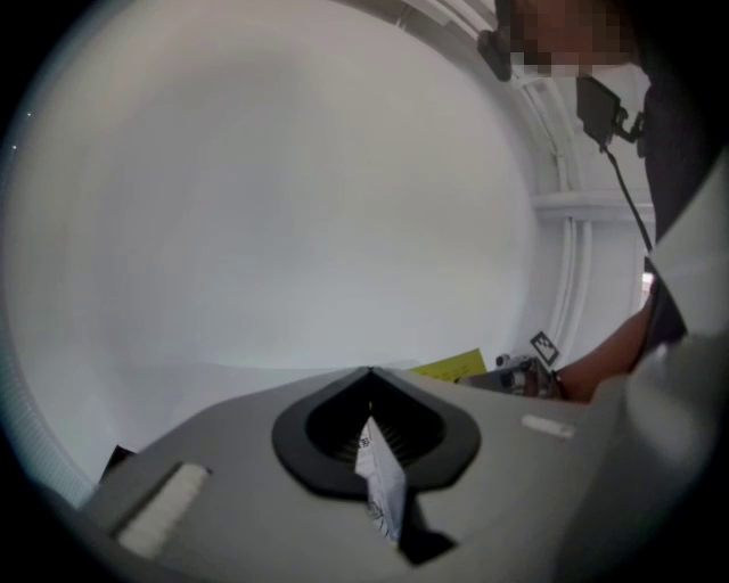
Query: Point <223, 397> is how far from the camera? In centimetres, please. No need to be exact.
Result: approx. 31 centimetres
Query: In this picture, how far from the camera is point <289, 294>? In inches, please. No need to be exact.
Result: approx. 18 inches
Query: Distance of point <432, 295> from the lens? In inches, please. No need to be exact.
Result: approx. 27 inches
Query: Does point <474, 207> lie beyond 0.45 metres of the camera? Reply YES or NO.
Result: YES
